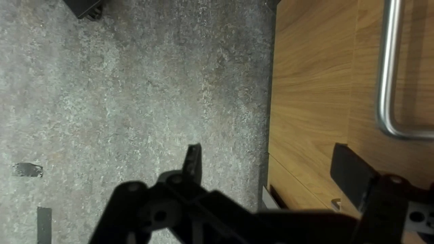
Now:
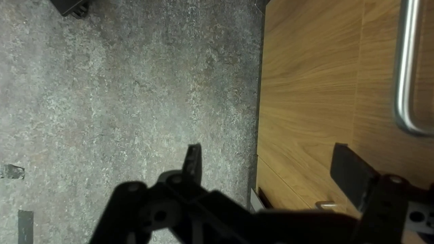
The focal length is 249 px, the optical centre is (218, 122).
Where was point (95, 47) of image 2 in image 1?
[109, 48]
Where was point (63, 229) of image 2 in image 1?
[80, 225]
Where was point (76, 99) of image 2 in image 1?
[91, 99]
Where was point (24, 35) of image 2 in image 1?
[41, 37]
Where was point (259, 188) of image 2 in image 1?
[271, 186]
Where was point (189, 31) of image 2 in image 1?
[200, 31]
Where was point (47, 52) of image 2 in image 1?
[63, 54]
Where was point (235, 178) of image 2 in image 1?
[246, 175]
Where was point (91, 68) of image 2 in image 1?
[105, 69]
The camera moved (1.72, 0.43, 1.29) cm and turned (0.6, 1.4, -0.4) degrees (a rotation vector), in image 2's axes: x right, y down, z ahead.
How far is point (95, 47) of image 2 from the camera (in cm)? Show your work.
Same point in image 1: (109, 48)
Lens distortion: small
Without the rotation = (109, 48) rotated by (-0.6, -1.4, 0.4) degrees = (103, 49)
Shift in x = 103 - 95 = 8 px, too small to triangulate
Depth ~ 81.7 cm
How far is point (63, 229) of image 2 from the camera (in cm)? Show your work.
Same point in image 1: (80, 225)
Lens distortion: small
Without the rotation = (80, 225) rotated by (-0.6, -1.4, 0.4) degrees = (71, 229)
Shift in x = 71 - 63 = 8 px, too small to triangulate
Depth ~ 87.2 cm
